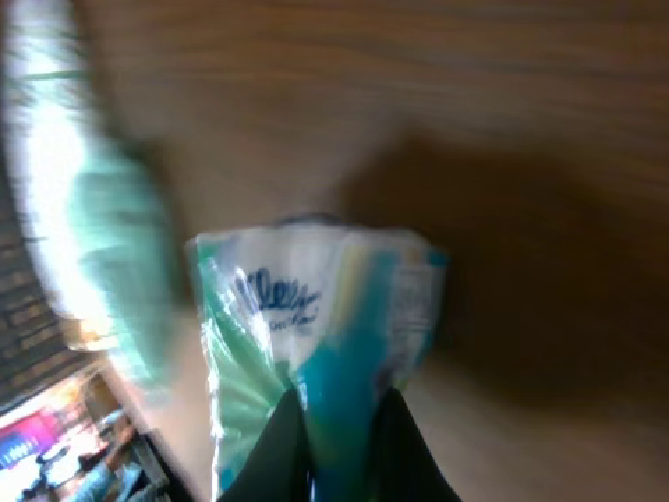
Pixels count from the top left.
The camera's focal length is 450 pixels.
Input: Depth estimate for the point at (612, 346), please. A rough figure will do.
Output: 7 cm.
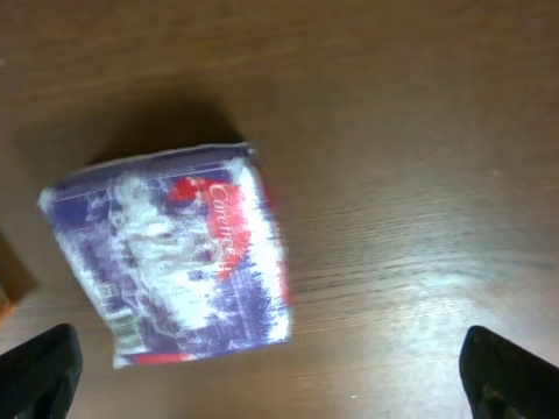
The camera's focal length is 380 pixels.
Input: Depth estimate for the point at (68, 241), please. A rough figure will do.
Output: 21 cm.
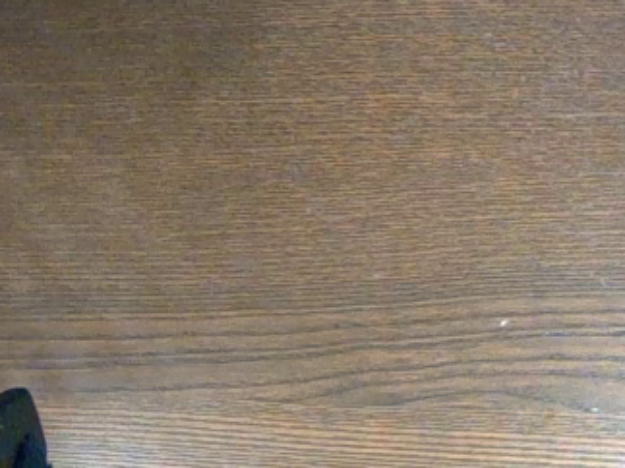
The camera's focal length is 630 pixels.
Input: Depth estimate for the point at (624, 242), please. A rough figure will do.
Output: 22 cm.
